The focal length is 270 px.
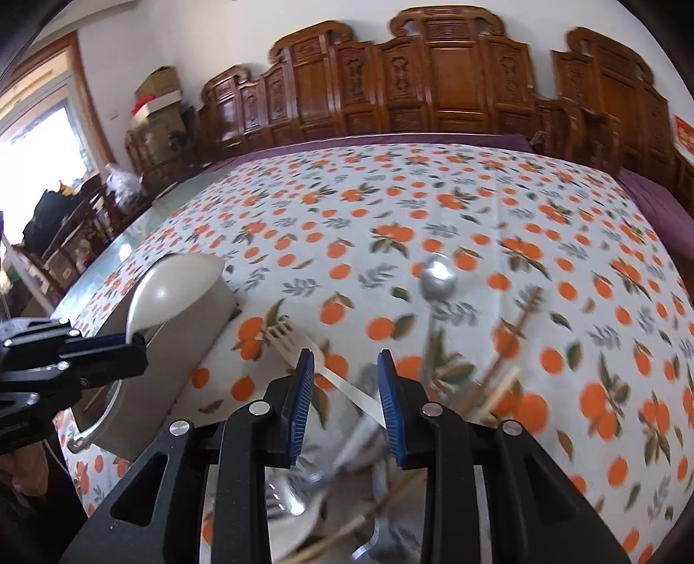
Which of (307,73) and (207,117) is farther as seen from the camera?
(207,117)

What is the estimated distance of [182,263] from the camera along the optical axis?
11.6 centimetres

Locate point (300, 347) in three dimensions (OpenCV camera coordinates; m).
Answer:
(-0.034, 0.042, 0.200)

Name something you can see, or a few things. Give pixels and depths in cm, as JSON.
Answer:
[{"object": "tray", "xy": [190, 347], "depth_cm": 19.7}, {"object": "metal spoon", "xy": [438, 277], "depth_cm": 21.5}, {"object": "white fork", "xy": [294, 341], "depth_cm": 20.6}]

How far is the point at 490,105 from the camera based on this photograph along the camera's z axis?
77.6 centimetres

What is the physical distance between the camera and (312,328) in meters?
0.211

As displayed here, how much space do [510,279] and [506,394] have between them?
0.106 metres

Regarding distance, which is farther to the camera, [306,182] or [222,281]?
[306,182]

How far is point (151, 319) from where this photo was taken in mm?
105

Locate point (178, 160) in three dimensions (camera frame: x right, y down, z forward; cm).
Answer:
(-120.9, -95.5, 148.0)

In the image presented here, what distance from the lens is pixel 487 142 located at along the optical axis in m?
0.766

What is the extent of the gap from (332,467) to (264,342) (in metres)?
0.116

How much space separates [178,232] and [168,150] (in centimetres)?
161.6

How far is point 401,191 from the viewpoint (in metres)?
0.348

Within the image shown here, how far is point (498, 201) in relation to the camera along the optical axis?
28.7cm

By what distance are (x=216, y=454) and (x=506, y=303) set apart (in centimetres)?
20.9

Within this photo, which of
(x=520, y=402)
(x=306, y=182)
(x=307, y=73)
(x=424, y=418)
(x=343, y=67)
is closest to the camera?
(x=424, y=418)

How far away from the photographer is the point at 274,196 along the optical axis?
0.439 metres
